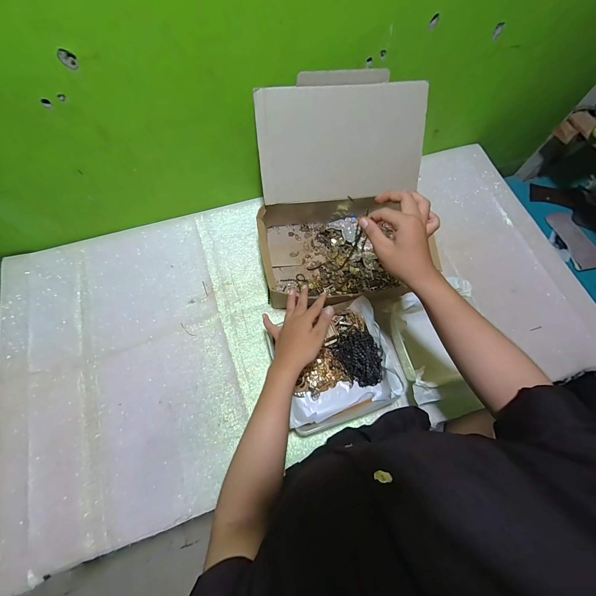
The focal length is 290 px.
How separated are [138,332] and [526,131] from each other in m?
1.116

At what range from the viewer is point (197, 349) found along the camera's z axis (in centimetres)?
58.2

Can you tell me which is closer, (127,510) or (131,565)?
(127,510)

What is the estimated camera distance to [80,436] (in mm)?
518

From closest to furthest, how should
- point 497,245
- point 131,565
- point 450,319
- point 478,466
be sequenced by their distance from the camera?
1. point 478,466
2. point 450,319
3. point 497,245
4. point 131,565

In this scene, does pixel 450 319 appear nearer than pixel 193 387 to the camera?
Yes

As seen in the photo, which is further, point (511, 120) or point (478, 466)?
point (511, 120)

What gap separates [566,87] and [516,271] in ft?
1.569

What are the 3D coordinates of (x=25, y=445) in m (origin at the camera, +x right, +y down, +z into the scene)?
(-0.466, 0.253, 0.499)

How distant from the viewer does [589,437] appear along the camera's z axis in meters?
0.260

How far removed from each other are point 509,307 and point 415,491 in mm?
566

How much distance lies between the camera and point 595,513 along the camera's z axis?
191mm

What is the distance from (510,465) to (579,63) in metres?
0.912

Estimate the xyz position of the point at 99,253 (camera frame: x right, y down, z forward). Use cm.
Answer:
(-44.3, -10.0, 65.3)

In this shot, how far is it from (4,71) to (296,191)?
429mm

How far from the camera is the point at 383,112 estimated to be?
1.733 ft

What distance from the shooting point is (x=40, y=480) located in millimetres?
485

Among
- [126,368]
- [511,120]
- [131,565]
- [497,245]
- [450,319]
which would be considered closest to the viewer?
[450,319]

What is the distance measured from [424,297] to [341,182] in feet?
1.071

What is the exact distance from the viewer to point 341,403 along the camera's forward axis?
54.5 centimetres

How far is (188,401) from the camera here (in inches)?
21.41

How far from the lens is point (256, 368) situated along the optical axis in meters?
0.574

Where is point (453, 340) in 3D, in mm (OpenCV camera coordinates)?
(195, 54, 365)
